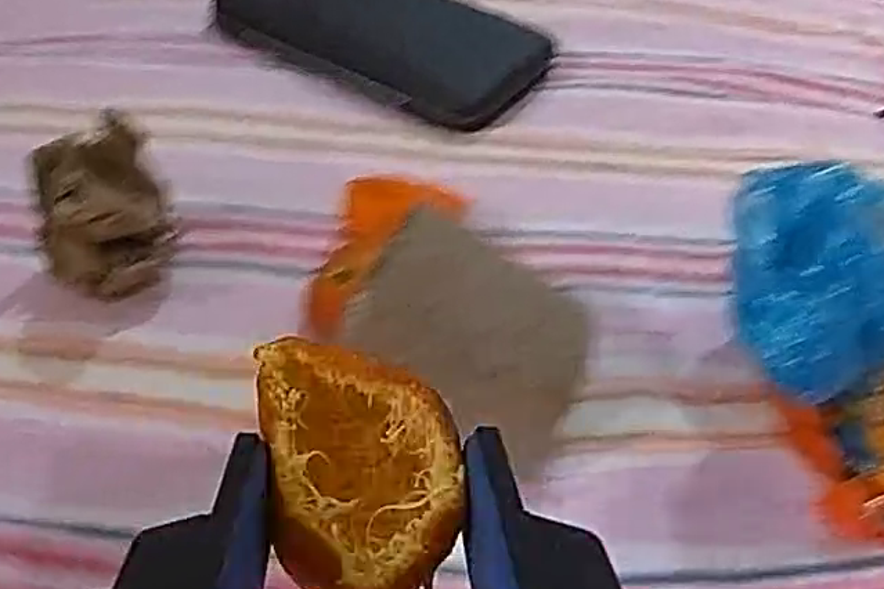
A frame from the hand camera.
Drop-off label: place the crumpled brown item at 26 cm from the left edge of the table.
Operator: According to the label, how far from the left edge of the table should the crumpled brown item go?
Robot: 26 cm
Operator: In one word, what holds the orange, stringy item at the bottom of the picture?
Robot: Gripper
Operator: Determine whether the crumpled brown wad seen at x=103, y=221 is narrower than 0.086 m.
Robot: yes
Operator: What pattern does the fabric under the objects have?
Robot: It has coloured stripes running across a pale pink background.
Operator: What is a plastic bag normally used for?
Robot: Carrying or holding things
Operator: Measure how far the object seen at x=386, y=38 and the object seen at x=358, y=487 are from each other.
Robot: 0.287 m
